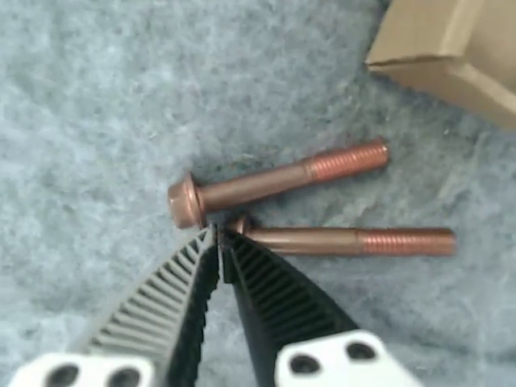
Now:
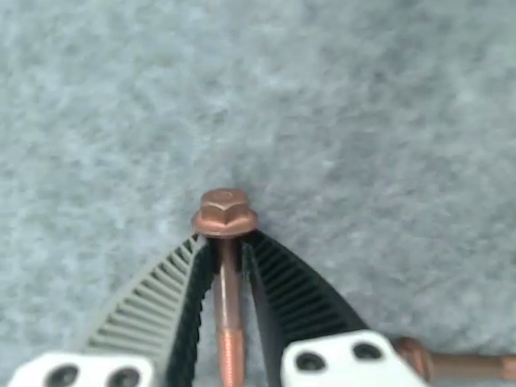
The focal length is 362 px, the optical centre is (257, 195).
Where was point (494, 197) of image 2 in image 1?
[331, 51]
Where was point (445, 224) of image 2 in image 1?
[284, 94]
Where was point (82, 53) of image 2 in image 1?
out of view
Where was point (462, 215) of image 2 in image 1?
[300, 80]
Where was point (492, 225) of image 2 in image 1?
[336, 83]
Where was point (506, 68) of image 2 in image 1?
out of view
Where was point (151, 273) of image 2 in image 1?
on the gripper
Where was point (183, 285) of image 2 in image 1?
on the gripper
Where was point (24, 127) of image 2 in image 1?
out of view
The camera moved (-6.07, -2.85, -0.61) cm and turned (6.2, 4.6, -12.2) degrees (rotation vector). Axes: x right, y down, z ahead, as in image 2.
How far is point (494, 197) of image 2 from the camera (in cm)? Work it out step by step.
In image 1: (331, 51)
Lens distortion: small
Corrected for the turn = (331, 51) rotated by (-6.2, -4.6, 12.2) degrees = (323, 111)
Shift in x = 323 − 494 = -171 px
Pixels from centre = 323 − 257 = 66 px
Depth = (focal length × move right − pixels from centre × move ahead) / shift = (362 × (-6.07) − 66 × (-0.61)) / (-171) = (-2197.34 − (-40.26)) / (-171) = -2157.08 / (-171) = 12.6 cm
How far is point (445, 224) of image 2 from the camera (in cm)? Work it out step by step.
In image 1: (284, 94)
Lens distortion: small
Corrected for the turn = (284, 94) rotated by (-6.2, -4.6, 12.2) degrees = (271, 140)
Shift in x = 271 − 445 = -174 px
Pixels from centre = 271 − 257 = 14 px
Depth = (focal length × move right − pixels from centre × move ahead) / shift = (362 × (-6.07) − 14 × (-0.61)) / (-174) = (-2197.34 − (-8.54)) / (-174) = -2188.8 / (-174) = 12.6 cm
